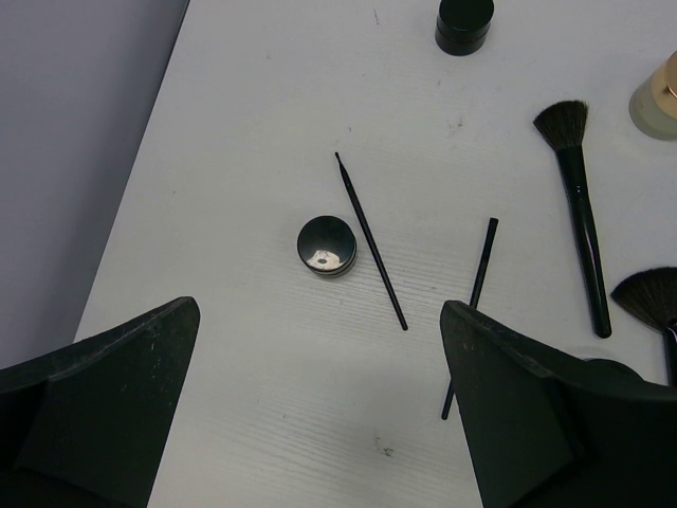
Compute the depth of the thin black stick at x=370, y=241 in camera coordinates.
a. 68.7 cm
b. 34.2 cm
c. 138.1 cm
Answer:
b.
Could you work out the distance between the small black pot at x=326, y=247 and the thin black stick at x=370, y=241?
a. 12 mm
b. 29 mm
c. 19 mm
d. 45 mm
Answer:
d.
